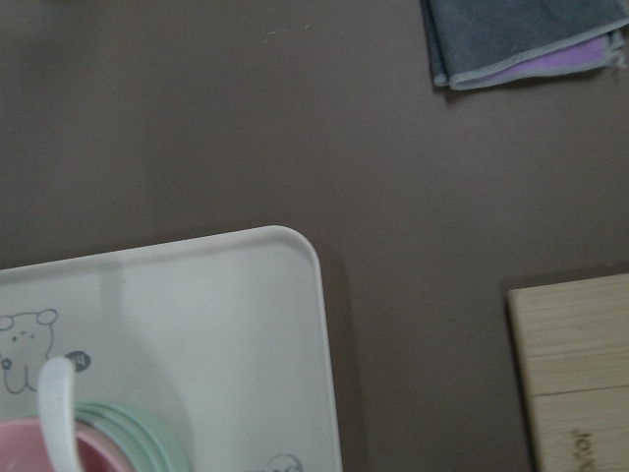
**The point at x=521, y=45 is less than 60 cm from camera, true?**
yep

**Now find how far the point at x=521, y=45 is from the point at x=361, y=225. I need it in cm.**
Looks like 16.4 cm.

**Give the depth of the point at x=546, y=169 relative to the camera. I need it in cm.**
30.2 cm or so.

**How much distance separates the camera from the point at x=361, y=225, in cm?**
It's 32.2 cm away.

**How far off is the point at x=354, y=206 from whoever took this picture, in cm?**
It's about 32.5 cm away.

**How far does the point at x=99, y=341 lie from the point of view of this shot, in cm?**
Looks like 35.0 cm.

